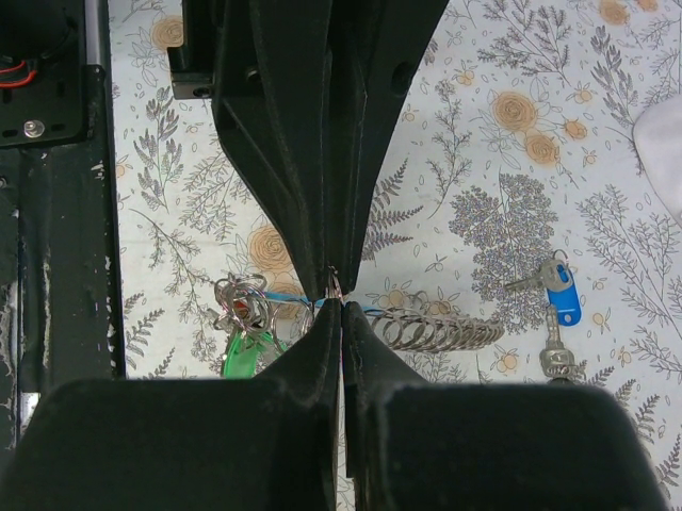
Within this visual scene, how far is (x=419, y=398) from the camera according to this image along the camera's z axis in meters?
0.033

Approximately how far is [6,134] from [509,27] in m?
0.433

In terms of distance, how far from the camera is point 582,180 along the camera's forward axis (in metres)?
0.344

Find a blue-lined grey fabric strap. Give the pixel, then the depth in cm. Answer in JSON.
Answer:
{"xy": [281, 297], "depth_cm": 29.9}

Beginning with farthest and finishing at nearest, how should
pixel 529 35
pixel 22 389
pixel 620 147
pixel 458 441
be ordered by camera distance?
pixel 529 35 → pixel 620 147 → pixel 22 389 → pixel 458 441

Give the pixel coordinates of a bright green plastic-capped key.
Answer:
[243, 355]

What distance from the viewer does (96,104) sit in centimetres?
33.3

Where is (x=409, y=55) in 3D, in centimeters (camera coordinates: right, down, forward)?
(1.9, -5.9, 11.9)

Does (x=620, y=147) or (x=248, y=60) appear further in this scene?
(x=620, y=147)

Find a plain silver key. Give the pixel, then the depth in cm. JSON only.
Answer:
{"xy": [551, 361], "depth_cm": 30.2}

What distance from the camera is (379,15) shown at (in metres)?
0.107

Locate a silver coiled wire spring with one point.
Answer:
[437, 333]

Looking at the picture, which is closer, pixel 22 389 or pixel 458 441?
pixel 458 441

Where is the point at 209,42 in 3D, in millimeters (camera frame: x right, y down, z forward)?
(-47, -76, 144)

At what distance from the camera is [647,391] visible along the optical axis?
30.2 cm

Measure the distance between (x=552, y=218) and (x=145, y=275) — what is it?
316 millimetres

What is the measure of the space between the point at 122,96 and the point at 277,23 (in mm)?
303

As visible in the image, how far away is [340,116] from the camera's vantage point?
0.424 feet

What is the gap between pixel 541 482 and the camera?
0.029 meters

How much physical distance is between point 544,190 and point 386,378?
0.312 m

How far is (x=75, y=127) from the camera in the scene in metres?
0.318

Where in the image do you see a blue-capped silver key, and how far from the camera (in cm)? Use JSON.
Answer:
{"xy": [556, 289], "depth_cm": 31.3}
